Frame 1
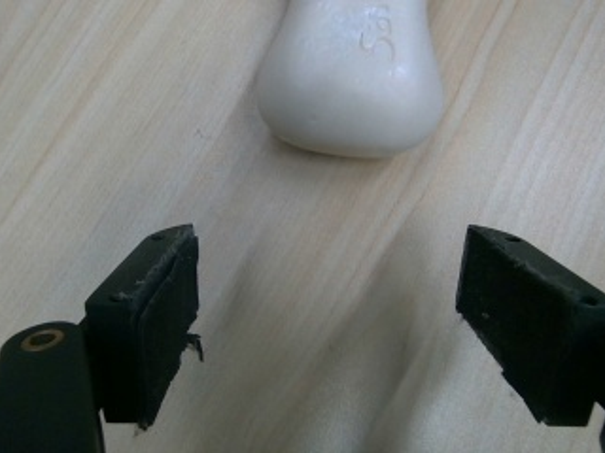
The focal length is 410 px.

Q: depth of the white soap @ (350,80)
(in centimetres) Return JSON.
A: {"estimate_cm": 10.5}
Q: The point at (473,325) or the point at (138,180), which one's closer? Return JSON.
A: {"estimate": "point at (473,325)"}
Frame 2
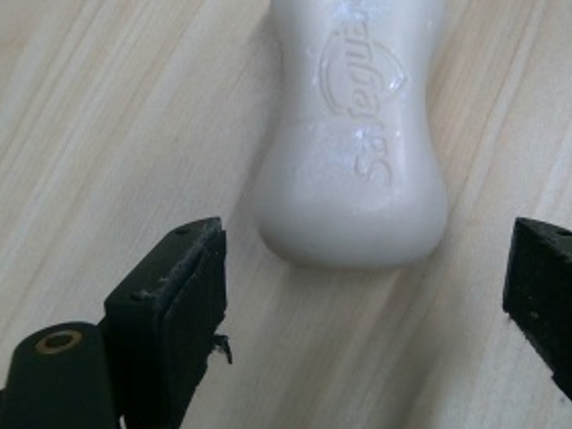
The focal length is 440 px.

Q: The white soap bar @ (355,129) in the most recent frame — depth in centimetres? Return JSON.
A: {"estimate_cm": 11.0}
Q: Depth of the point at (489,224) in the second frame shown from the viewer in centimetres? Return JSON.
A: {"estimate_cm": 13.3}
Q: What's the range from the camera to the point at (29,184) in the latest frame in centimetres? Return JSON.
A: {"estimate_cm": 15.1}
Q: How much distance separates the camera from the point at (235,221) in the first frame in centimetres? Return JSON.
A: {"estimate_cm": 13.0}
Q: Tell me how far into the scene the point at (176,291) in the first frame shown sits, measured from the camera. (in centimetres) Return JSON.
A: {"estimate_cm": 8.1}
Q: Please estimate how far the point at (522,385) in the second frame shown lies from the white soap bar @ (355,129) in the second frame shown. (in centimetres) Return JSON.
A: {"estimate_cm": 9.0}
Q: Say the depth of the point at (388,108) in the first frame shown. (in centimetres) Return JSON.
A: {"estimate_cm": 10.7}
